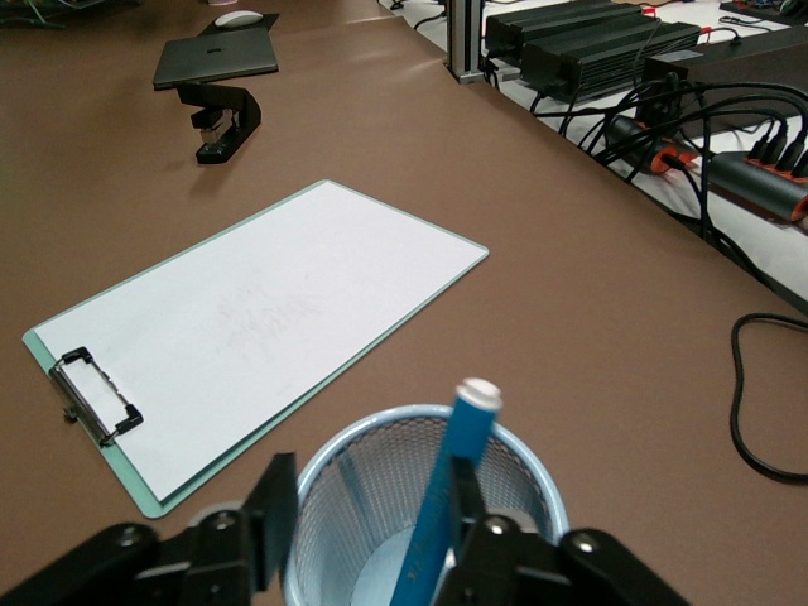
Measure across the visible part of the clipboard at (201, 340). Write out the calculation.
Actual size ≈ 31.0 cm
Edge pixels: (86, 430), (380, 202)
Apparent size = √((380 − 86)² + (430 − 202)²) = 372 px
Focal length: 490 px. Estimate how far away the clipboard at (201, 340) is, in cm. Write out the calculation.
Depth = focal length × actual size ÷ apparent size = 490 × 31.0 ÷ 372 = 40.8 cm
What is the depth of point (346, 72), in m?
0.826
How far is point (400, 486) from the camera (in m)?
0.204
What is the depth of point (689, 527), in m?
0.237
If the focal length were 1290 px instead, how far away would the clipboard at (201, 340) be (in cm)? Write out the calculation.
Depth = focal length × actual size ÷ apparent size = 1290 × 31.0 ÷ 372 = 107.5 cm
